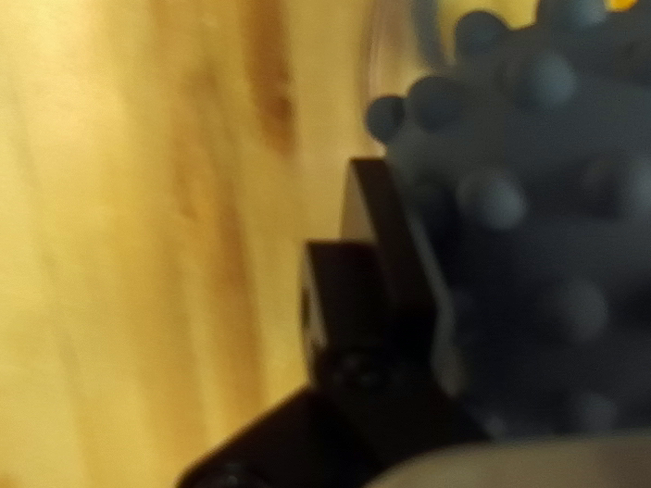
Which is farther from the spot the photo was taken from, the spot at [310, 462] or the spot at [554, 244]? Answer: the spot at [554, 244]
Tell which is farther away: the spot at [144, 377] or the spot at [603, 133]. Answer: the spot at [144, 377]
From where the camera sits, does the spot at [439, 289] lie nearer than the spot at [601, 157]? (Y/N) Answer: Y
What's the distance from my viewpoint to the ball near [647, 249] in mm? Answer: 138 mm
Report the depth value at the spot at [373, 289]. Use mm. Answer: 130 mm
